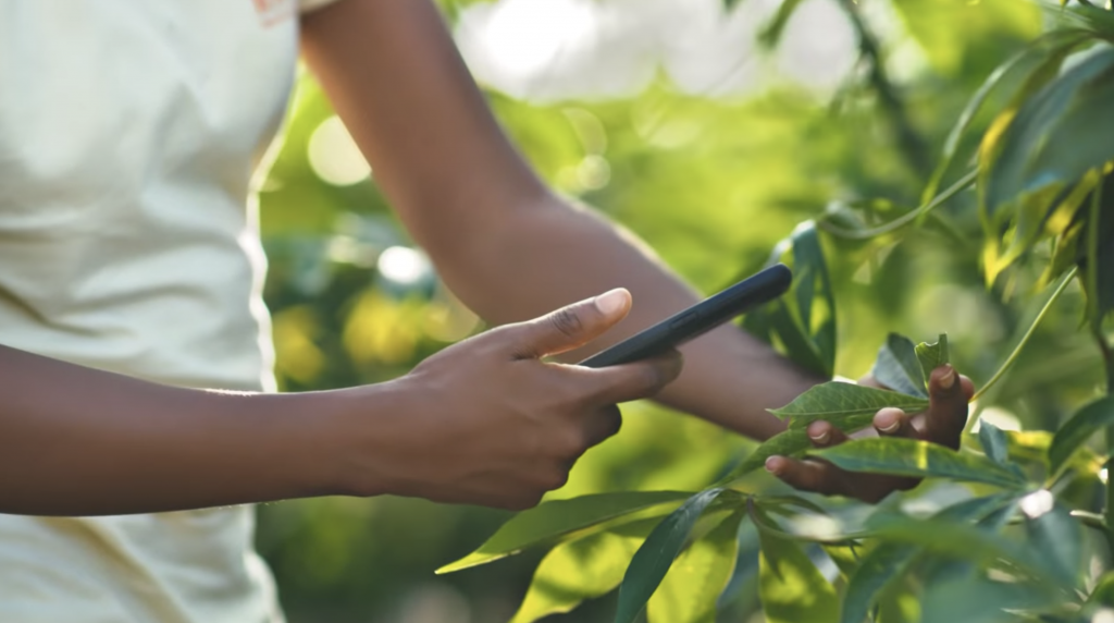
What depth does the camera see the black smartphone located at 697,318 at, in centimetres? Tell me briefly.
Measured from the camera, the black smartphone located at 697,318 is 102.2 centimetres away.
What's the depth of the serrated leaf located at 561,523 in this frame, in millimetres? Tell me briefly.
The distance from the camera to the serrated leaf located at 561,523 is 1033 millimetres.
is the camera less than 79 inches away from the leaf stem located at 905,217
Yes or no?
Yes
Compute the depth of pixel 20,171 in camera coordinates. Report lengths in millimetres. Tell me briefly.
The distance from the camera to pixel 20,171 is 1132 millimetres.
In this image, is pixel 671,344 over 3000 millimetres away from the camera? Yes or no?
No
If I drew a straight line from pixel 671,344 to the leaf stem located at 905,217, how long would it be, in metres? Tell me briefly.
Measured point to point, pixel 671,344 and the leaf stem located at 905,217 are 0.181 metres apart.
